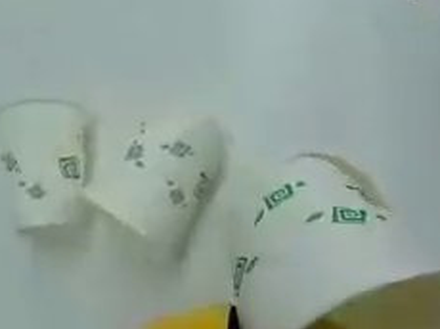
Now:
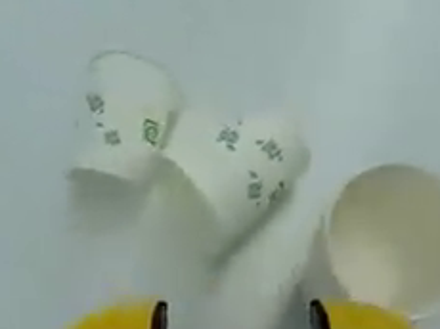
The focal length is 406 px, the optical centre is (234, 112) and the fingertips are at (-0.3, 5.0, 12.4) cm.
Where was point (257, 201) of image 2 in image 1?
[183, 204]
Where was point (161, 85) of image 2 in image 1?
[66, 119]
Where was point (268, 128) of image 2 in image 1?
[171, 129]
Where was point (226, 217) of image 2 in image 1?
[157, 231]
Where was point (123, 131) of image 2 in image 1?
[44, 181]
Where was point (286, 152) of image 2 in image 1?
[196, 144]
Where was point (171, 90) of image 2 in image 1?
[78, 118]
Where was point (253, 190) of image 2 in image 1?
[175, 196]
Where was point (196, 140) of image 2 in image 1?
[112, 162]
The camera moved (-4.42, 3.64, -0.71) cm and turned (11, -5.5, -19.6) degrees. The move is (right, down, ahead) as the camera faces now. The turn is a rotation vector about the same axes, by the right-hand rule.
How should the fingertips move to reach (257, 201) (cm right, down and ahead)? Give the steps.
Match in image 1: (183, 204)
Lens distortion: small
Corrected for the turn = (183, 204) rotated by (-11, 5.5, 19.6) degrees = (177, 270)
Disparity in x = 177 - 257 = -80 px
Pixels from centre = 177 - 234 = -57 px
Depth = (focal length * move right - pixels from centre * move ahead) / disparity = (406 * (-4.42) - (-57) * (-0.71)) / (-80) = (-1794.52 - 40.47) / (-80) = -1834.99 / (-80) = 22.9 cm
Right of the camera = (x - centre x) * depth / focal length = (257 - 234) * 22.9 / 406 = 1.3 cm
Down from the camera = (y - centre y) * depth / focal length = (201 - 112) * 22.9 / 406 = 5.0 cm
Offset = (right, down, depth) - fingertips = (1.3, 5.0, 22.9) - (-0.3, 5.0, 12.4) = (1.6, 0.0, 10.5) cm
Would closing now pinch that exact spot? no
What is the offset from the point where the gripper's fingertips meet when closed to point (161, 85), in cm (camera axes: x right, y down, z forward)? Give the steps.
Match in image 1: (66, 119)
Lens distortion: too large to triangulate
Depth by eye ~ 27.1 cm
Right of the camera = (x - centre x) * depth / focal length = (161 - 234) * 27.1 / 406 = -4.9 cm
Down from the camera = (y - centre y) * depth / focal length = (85 - 112) * 27.1 / 406 = -1.8 cm
Offset = (right, down, depth) - fingertips = (-4.9, -1.8, 27.1) - (-0.3, 5.0, 12.4) = (-4.6, -6.8, 14.7) cm
Would closing now pinch that exact spot? no
